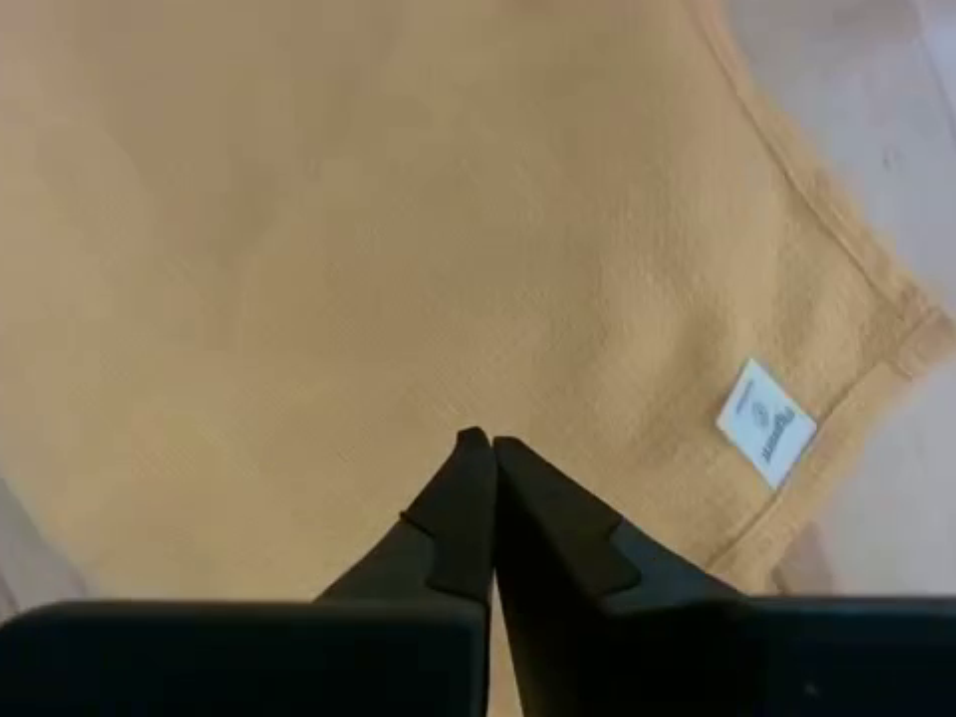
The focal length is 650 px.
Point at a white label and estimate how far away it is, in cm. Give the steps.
Location: (765, 423)
Opposite edges: (738, 448), (791, 397)
Span in pixels = √((791 − 738)² + (448 − 397)²) = 74 px
Real span ≈ 2.3 cm
Distance = focal length × real span / span in pixels = 650 × 2.3 / 74 = 20.2 cm
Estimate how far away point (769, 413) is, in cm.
19.7
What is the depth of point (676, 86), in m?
0.186
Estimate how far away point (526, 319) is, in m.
0.189
